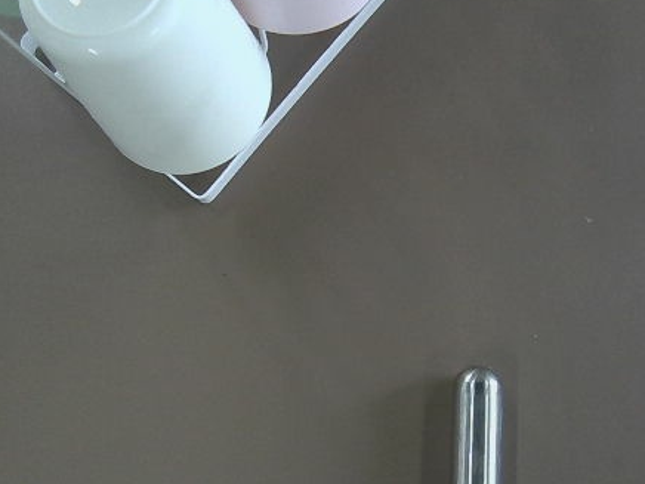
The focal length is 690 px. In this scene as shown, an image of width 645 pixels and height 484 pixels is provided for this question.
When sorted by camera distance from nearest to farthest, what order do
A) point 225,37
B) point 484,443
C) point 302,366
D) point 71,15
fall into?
point 71,15 < point 225,37 < point 484,443 < point 302,366

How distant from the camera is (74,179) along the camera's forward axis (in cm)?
37.9

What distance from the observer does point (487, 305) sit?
1.173 feet

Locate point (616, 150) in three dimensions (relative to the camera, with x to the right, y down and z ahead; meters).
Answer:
(0.157, -0.049, 0.363)

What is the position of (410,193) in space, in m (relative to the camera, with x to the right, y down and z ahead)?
(0.047, -0.026, 0.367)

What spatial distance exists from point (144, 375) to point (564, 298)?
8.83 inches

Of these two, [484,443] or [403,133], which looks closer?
[484,443]

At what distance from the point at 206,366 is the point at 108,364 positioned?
0.052m

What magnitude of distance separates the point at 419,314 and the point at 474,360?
1.46 inches

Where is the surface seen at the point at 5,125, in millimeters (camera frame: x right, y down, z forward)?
(-173, -64, 385)

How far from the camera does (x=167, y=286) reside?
1.210 ft

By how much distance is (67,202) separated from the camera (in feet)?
1.239

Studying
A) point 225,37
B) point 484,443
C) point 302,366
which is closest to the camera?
point 225,37

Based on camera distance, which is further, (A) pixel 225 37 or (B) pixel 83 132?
(B) pixel 83 132

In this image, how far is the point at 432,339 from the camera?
357 millimetres

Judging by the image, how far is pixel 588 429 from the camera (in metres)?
0.347

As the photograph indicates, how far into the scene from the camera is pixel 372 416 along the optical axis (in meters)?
0.354

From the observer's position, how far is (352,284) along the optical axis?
36.3 centimetres

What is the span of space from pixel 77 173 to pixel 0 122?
2.06 inches

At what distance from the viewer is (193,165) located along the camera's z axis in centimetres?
28.2

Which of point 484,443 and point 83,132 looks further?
point 83,132

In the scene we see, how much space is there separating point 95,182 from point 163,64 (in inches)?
6.63

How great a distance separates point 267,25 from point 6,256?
196mm
